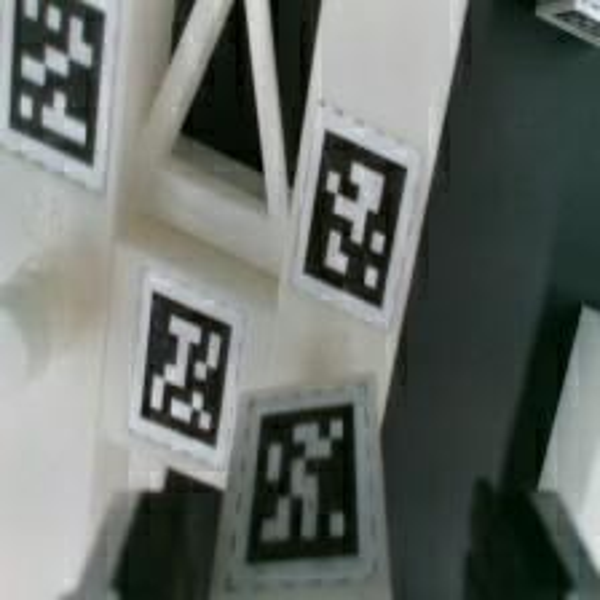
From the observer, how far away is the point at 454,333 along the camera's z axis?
20.7 cm

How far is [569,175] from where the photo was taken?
19.3cm

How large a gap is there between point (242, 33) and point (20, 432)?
122 mm

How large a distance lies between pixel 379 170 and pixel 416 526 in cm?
16.0

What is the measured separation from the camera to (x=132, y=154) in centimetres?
11.0

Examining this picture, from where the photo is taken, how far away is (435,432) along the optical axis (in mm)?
217

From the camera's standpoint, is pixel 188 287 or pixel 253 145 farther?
pixel 253 145

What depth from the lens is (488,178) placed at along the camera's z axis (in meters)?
0.194

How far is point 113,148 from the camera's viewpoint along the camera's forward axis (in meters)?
0.104

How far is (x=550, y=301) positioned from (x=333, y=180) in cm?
15.3

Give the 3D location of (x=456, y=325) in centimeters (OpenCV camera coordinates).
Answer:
(7.4, 0.8, 20.7)

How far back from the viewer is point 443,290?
0.669 feet

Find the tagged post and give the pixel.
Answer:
[304, 483]

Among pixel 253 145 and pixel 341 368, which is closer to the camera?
pixel 341 368

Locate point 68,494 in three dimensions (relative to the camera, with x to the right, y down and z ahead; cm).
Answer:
(-6.6, 3.2, 12.0)

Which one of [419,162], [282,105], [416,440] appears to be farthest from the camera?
[416,440]

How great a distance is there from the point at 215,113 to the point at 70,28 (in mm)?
94

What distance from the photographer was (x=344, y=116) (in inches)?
3.81
